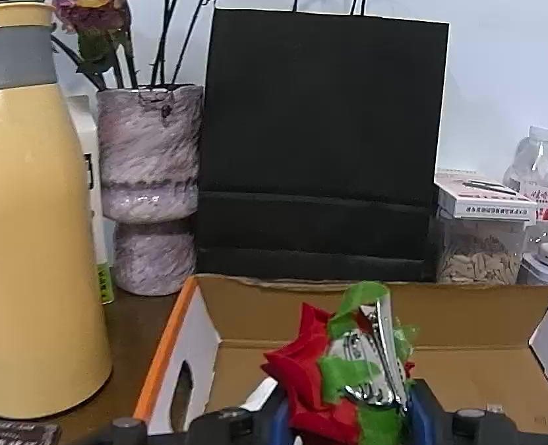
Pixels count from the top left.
How far back from the lens is the open cardboard box located at [473, 327]? [centimetres] Roughly is fine. Return JSON.
Answer: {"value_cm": 40}
how far apart the yellow thermos jug located at [16, 221] and the point at [516, 140]
[centimetres] Roughly is fine. Return JSON.
Answer: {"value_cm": 59}
What's the distance to the black paper bag located at [324, 143] from the camera position? [centimetres] Roughly is fine. Return JSON.
Answer: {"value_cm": 51}
Looking at this photo, is the point at [546, 156] or the yellow thermos jug located at [16, 221] farther from where the picture was taken? Return JSON.
Answer: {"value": "point at [546, 156]"}
